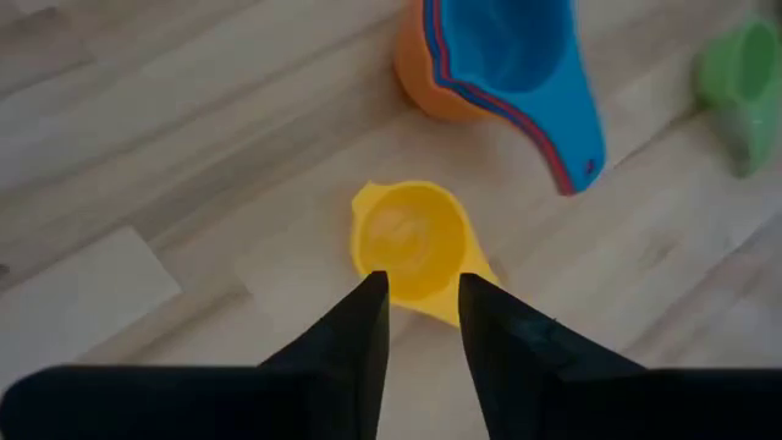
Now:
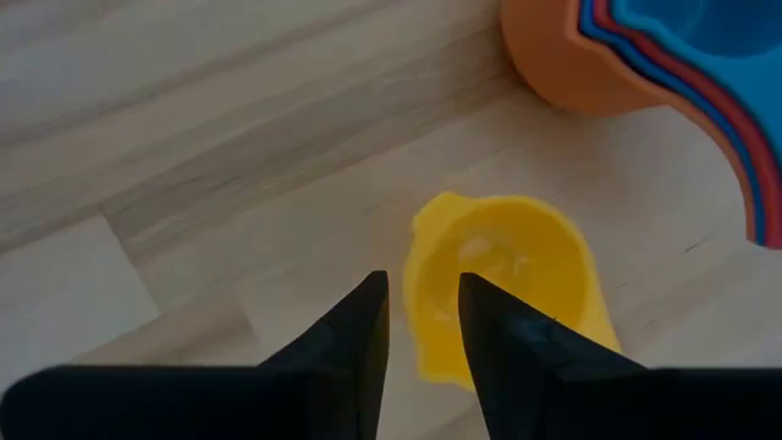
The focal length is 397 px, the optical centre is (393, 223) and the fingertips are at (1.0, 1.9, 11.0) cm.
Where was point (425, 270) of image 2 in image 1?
[362, 235]
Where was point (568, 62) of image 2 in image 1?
[435, 96]
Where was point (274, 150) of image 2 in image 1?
[248, 167]
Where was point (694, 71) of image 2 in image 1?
[504, 103]
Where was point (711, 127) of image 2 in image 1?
[524, 134]
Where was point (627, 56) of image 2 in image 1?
[464, 95]
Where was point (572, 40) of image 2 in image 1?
[432, 86]
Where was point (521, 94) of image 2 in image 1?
[414, 111]
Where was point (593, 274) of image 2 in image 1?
[465, 227]
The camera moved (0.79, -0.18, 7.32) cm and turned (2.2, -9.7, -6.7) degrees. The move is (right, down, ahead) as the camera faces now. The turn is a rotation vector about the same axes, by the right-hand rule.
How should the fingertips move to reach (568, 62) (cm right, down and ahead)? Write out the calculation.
Same point in image 1: (435, 96)
Lens distortion: small
Without the rotation = (435, 96) rotated by (-2.2, 9.7, 6.7) degrees = (518, 118)
Parallax in y = 118 - 62 = 56 px
Pixels from centre = 118 - 223 = -105 px
Depth = (focal length * move down - pixels from centre * move ahead) / parallax = (397 * (-0.18) - (-105) * 7.32) / 56 = (-71.46 - (-768.6)) / 56 = 697.14 / 56 = 12.4 cm
Right of the camera = (x - centre x) * depth / focal length = (568 - 393) * 12.4 / 397 = 5.5 cm
Down from the camera = (y - centre y) * depth / focal length = (62 - 223) * 12.4 / 397 = -5.0 cm
Offset = (right, down, depth) - fingertips = (5.5, -5.0, 12.4) - (1.0, 1.9, 11.0) = (4.5, -6.9, 1.4) cm
Would the fingertips close on that exact spot? no
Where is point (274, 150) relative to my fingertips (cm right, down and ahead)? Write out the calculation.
Same point in image 1: (248, 167)
Lens distortion: small
Without the rotation = (248, 167) rotated by (-2.2, 9.7, 6.7) degrees = (327, 173)
Parallax in x = 327 - 274 = 53 px
Pixels from centre = 327 - 393 = -66 px
Depth = (focal length * move right - pixels from centre * move ahead) / parallax = (397 * 0.79 - (-66) * 7.32) / 53 = (313.63 - (-483.12)) / 53 = 796.75 / 53 = 15.0 cm
Right of the camera = (x - centre x) * depth / focal length = (274 - 393) * 15.0 / 397 = -4.5 cm
Down from the camera = (y - centre y) * depth / focal length = (150 - 223) * 15.0 / 397 = -2.8 cm
Offset = (right, down, depth) - fingertips = (-4.5, -2.8, 15.0) - (1.0, 1.9, 11.0) = (-5.5, -4.7, 4.0) cm
Would the fingertips close on that exact spot? no
